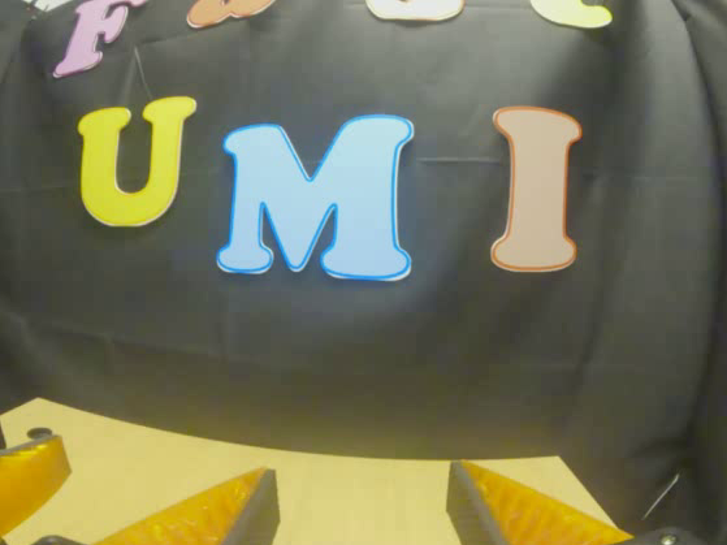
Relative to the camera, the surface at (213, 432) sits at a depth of 765 mm.
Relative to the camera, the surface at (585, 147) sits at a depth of 604 mm.
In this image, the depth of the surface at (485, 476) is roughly 129 mm.
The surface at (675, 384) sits 583 mm from the camera.
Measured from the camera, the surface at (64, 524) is 350 mm away.
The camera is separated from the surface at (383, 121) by 654 mm.
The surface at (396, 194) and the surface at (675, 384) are 639 mm apart.
